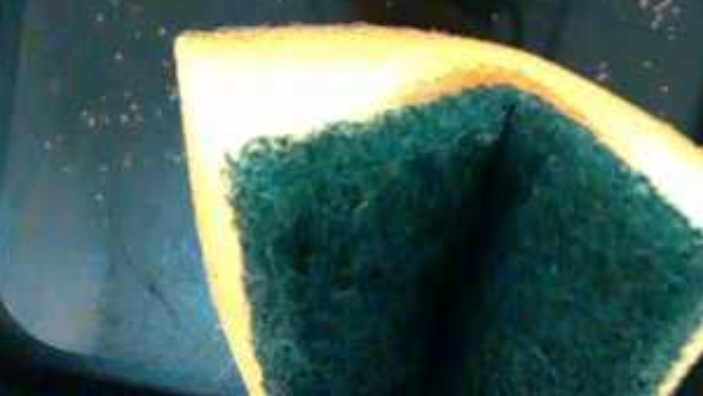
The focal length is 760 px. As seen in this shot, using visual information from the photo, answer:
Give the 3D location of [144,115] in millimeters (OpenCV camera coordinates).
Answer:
(-50, -20, 188)

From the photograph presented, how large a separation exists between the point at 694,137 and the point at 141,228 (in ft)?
0.456

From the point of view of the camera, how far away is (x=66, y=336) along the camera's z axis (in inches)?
8.11

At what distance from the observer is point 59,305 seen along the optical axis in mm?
204

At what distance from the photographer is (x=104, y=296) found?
0.664ft

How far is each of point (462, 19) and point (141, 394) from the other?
129mm

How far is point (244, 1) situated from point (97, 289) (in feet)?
0.274

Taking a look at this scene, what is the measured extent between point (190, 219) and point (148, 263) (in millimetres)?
17

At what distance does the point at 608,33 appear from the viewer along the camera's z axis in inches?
6.87

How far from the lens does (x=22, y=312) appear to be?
0.673 ft

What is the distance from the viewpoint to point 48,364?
0.684 ft

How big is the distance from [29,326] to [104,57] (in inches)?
2.94

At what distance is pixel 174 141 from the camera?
0.623ft

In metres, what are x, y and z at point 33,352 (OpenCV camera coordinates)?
(-0.083, 0.041, 0.208)

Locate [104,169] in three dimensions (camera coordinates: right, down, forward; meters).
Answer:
(-0.061, -0.007, 0.193)

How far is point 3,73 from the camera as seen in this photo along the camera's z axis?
187 mm

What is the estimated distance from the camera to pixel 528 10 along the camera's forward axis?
0.175m
